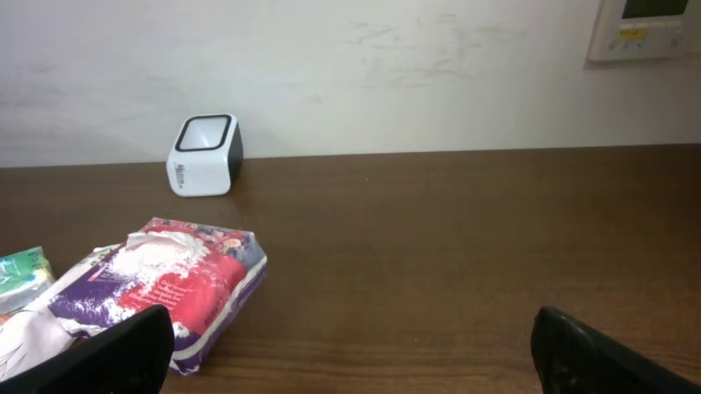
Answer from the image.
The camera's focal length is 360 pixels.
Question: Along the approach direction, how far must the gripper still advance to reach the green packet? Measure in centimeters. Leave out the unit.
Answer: 19.4

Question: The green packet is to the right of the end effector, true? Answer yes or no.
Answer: No

